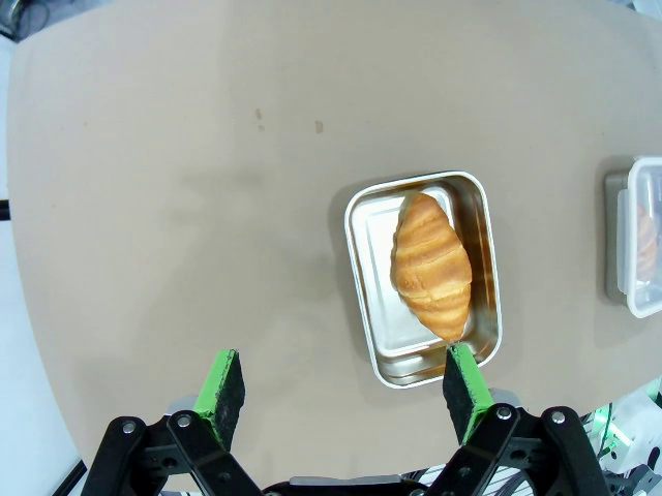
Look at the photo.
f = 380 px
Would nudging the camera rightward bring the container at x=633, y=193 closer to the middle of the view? yes
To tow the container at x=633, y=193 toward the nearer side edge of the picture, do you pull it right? yes
